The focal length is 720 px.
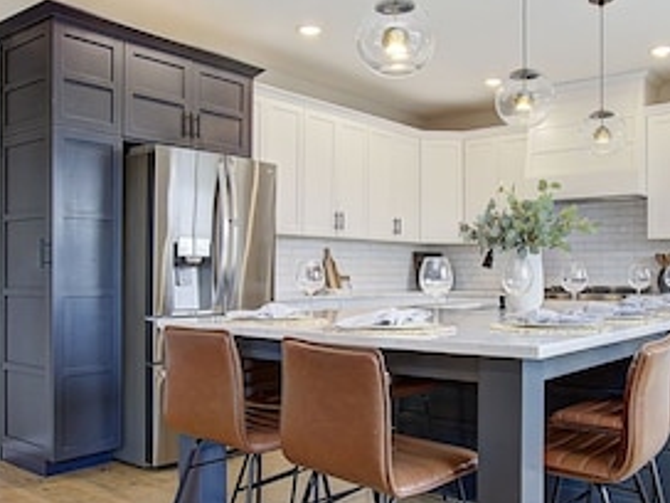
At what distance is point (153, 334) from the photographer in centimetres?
391

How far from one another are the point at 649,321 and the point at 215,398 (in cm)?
146

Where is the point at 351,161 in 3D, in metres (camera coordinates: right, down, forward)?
(0.15, -0.73, 5.95)

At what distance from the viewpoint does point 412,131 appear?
6.60 m

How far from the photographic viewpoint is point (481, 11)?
455cm

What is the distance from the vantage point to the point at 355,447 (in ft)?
5.62

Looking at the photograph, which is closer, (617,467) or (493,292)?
(617,467)

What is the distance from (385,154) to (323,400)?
4729 mm

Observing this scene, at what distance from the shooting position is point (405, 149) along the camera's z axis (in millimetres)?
6543

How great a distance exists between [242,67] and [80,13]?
3.53 feet

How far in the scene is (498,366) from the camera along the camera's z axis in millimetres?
1678

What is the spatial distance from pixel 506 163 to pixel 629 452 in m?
4.95

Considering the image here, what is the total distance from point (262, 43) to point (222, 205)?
5.29ft

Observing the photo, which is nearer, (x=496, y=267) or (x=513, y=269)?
(x=513, y=269)

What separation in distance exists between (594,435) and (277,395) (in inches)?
45.9

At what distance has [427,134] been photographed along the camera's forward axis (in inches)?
264

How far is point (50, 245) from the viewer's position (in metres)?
3.83

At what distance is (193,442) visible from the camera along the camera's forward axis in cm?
244

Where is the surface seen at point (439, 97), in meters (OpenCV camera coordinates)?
(1.00, -1.42, 6.76)

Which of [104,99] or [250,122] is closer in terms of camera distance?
[104,99]

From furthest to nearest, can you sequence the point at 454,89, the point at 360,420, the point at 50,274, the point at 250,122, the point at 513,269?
the point at 454,89 → the point at 250,122 → the point at 50,274 → the point at 513,269 → the point at 360,420

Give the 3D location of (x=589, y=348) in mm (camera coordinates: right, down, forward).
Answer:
(714, 273, 1953)

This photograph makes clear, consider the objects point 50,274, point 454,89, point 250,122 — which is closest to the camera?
point 50,274
